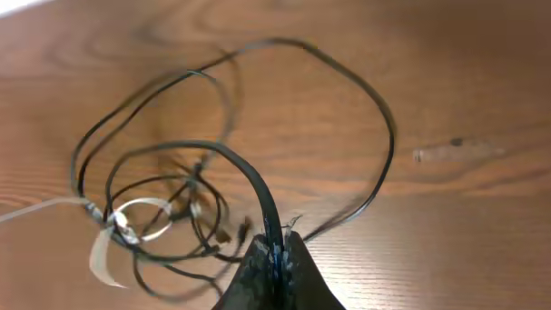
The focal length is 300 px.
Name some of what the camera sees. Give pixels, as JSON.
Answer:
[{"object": "white cable", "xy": [104, 253]}]

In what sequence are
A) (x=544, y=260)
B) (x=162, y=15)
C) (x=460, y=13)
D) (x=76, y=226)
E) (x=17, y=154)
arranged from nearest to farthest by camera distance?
(x=544, y=260)
(x=460, y=13)
(x=162, y=15)
(x=76, y=226)
(x=17, y=154)

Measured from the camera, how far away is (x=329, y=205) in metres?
0.34

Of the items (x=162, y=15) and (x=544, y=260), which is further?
(x=162, y=15)

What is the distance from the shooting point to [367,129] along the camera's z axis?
13.07 inches

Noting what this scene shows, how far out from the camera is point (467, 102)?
30.2 centimetres

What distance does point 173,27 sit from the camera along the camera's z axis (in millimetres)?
414

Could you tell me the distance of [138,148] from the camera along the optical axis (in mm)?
427

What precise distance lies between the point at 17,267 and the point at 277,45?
1.865 feet

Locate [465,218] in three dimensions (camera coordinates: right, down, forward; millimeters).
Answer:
(193, 65, 300)

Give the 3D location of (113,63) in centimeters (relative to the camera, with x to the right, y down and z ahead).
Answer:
(-25.0, -14.1, 44.6)

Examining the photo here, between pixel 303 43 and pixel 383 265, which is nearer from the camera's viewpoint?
pixel 383 265

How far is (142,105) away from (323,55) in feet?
0.88

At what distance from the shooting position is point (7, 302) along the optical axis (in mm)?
500

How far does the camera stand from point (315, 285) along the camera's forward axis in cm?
6.2

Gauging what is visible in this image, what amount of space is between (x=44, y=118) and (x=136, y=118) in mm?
196

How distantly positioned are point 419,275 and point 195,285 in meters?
0.28

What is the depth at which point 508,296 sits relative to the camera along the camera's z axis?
0.29 metres
